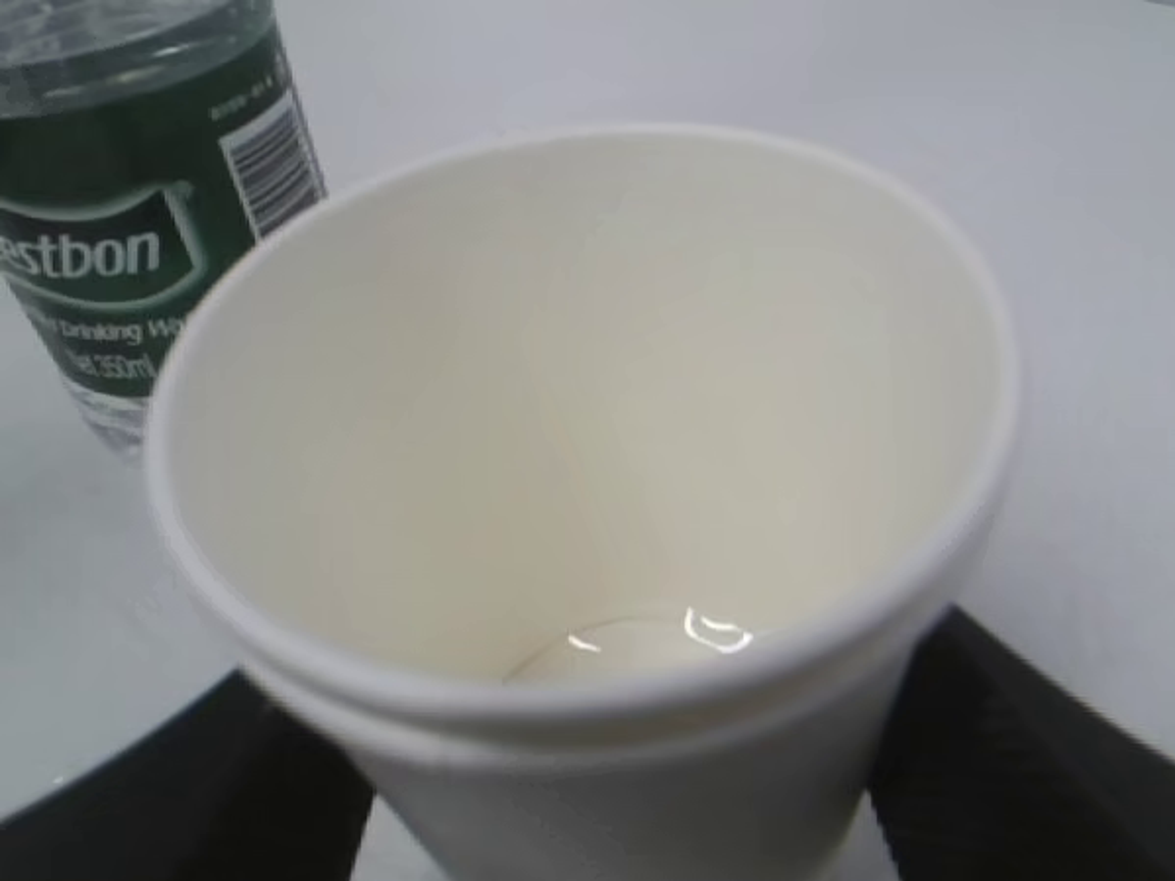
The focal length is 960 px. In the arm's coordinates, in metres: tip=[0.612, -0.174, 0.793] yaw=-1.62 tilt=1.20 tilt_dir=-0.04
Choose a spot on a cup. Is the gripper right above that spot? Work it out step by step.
Cup: at (591, 393)
Going straight down, the gripper lands at: (625, 761)
Offset right in the image ≈ -0.003 m
Offset up in the image ≈ 0.022 m
Image right, in the arm's axes = (cos(yaw), sin(yaw)) = (cos(-1.62), sin(-1.62)) = (-0.049, -0.999)
Image up, in the arm's axes = (-sin(yaw), cos(yaw)) = (0.999, -0.049)
Move = offset right × image right + offset up × image up = -0.003 × (-0.049, -0.999) + 0.022 × (0.999, -0.049) = (0.022, 0.002) m
Goal = tip + move = (0.612, -0.174) + (0.022, 0.002) = (0.634, -0.172) m
Length of the move = √(0.022² + 0.002²) = 0.022 m
Lined up (within 0.02 m)? 0.022 ≥ 0.02, so no
